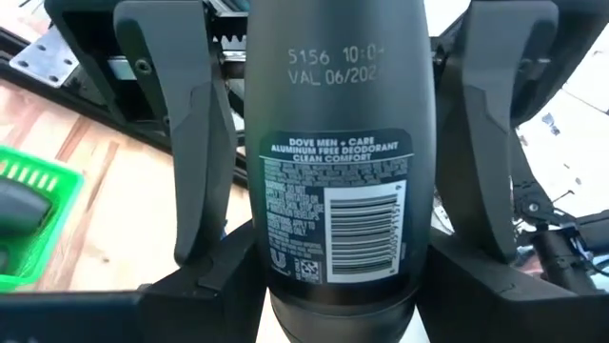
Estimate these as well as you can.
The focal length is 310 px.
Query: Need depth of the grey Dove deodorant stick at <332, 171> from the camera. Give it in m. Just the number.
Result: 0.061
Query: Quick one: depth of pixel <94, 201> (m)? Just the number.
Result: 0.331
Query: whats closer to the camera pixel <422, 23> or pixel <87, 277>
Result: pixel <422, 23>
Query: Estimate depth: pixel <21, 301>. Give it in m. Just the number.
Result: 0.035
Query: How far is the grey Dove deodorant stick at <332, 171> away from pixel <87, 277> (m)? Just the number.
Result: 0.311
Query: pixel <533, 43> further than 0.06 m from cam
Result: Yes.
Query: Estimate depth: pixel <71, 232>. Give it in m. Just the number.
Result: 0.293
